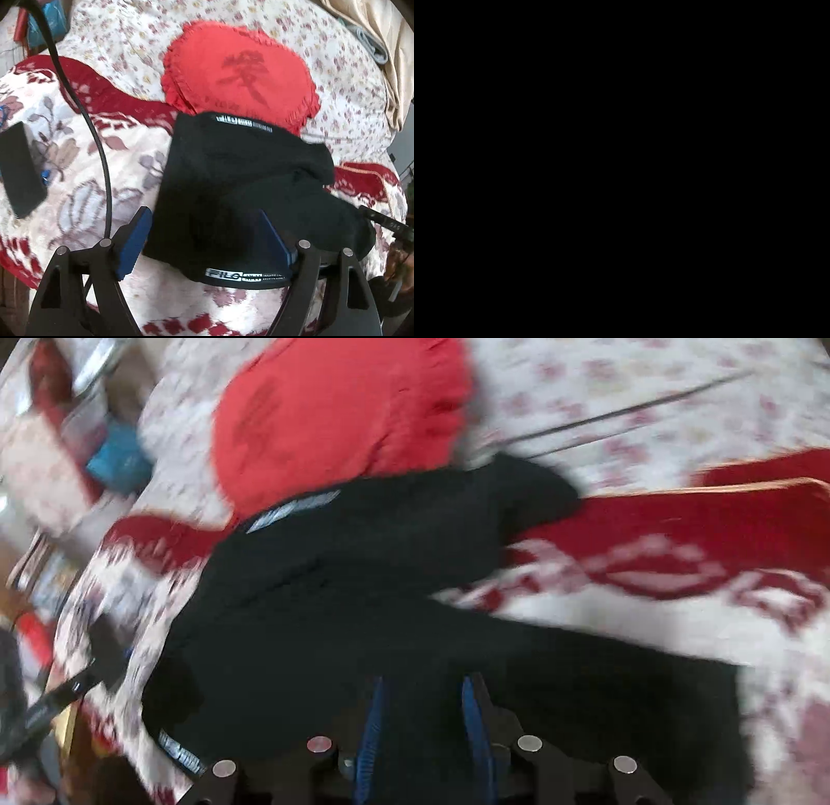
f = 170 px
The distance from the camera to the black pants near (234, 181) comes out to 24 centimeters.
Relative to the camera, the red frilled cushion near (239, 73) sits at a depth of 32 centimeters.
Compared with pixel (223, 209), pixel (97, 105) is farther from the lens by 10 centimeters.
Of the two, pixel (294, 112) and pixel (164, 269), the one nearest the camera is pixel (164, 269).
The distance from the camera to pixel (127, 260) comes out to 7 centimeters.
